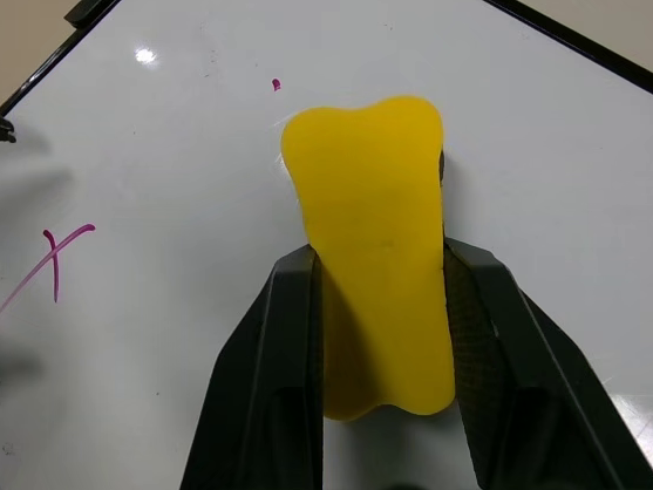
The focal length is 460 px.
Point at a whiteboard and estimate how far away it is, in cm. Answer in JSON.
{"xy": [578, 177], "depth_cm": 11.4}
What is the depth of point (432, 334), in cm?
9.0
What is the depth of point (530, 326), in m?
0.068
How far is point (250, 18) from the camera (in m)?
0.154
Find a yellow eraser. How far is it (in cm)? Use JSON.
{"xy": [361, 165], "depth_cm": 9.7}
